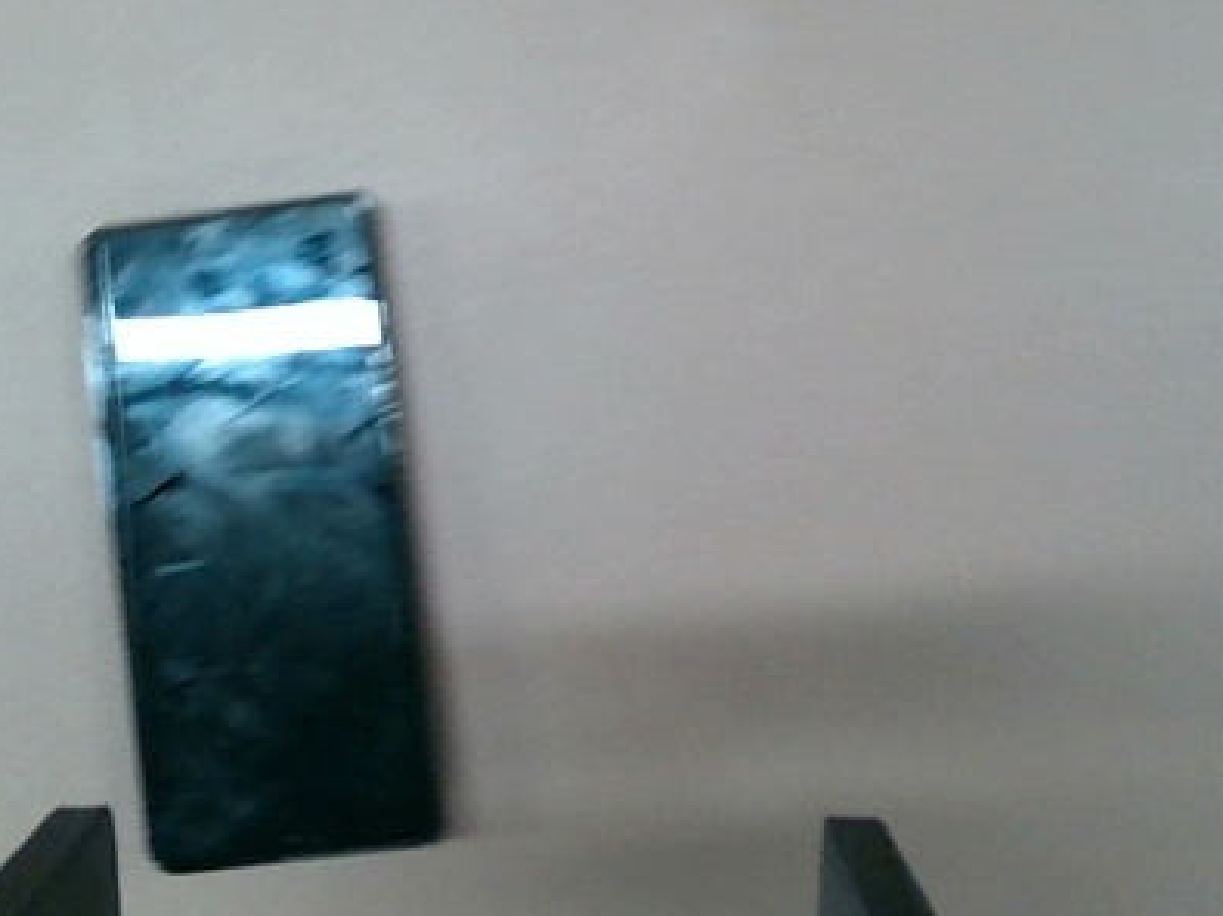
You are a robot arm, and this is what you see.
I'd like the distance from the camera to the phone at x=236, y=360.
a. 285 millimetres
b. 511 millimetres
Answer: a
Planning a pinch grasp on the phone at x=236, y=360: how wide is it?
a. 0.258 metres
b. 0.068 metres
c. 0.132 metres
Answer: b
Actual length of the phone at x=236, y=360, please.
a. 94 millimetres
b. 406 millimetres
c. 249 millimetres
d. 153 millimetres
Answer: d
